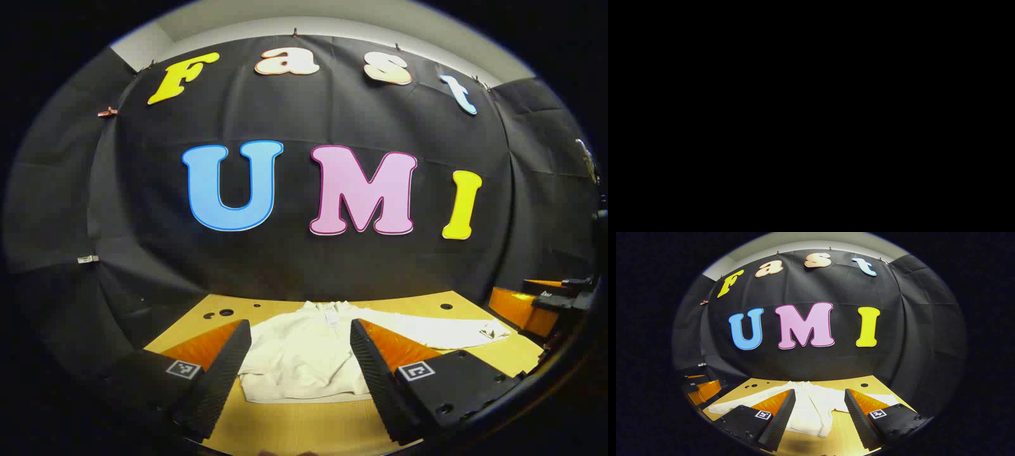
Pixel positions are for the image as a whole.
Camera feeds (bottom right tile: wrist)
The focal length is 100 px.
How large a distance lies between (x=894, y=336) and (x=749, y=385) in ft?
4.183

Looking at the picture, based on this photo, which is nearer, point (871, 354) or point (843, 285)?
point (843, 285)

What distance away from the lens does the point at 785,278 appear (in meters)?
0.516

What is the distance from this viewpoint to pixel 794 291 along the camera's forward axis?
21.41 inches

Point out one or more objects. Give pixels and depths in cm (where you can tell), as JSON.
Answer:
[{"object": "table", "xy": [843, 431]}, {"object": "garment", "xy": [811, 412], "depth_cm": 38.5}]

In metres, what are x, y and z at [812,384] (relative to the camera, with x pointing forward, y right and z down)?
(0.681, -0.026, 0.316)

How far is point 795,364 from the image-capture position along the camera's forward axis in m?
0.679

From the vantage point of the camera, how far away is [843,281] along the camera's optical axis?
1.768ft

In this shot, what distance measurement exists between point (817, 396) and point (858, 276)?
982mm

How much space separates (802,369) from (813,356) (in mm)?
141

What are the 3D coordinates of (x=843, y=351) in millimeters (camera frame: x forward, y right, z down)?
(653, 181, 32)

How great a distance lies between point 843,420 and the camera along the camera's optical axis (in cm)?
31.4

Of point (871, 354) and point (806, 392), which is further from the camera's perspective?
point (871, 354)

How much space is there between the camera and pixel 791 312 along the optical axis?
56.7cm

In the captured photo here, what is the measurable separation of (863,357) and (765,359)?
709mm

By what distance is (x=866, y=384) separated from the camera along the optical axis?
60.9 cm

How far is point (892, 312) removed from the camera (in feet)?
1.918

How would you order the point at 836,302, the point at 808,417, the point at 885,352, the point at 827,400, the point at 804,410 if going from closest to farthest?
the point at 808,417 < the point at 804,410 < the point at 827,400 < the point at 836,302 < the point at 885,352
